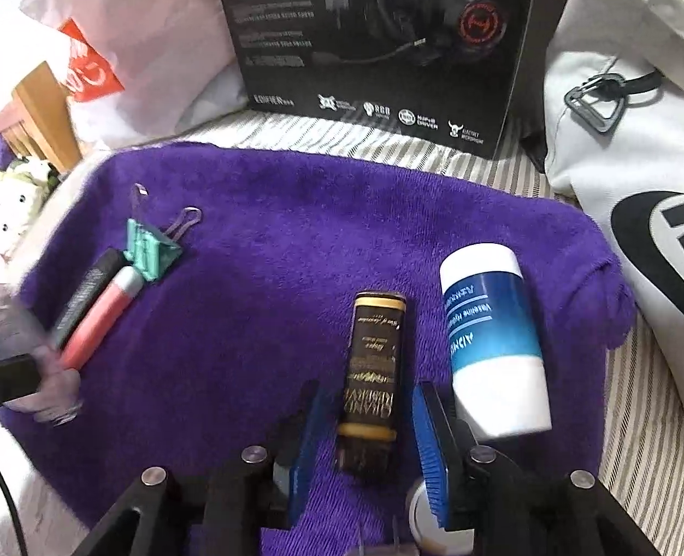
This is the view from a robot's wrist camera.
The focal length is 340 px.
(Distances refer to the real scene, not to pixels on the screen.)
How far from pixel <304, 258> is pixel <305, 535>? Approximately 5.1 inches.
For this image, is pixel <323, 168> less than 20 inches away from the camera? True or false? true
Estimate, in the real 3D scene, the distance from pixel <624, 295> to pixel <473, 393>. Estimated: 4.7 inches.
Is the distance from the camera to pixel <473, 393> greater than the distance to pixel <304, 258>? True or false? false
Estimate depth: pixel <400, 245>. It's about 6.5 inches away.
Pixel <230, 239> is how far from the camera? Depth: 7.3 inches.
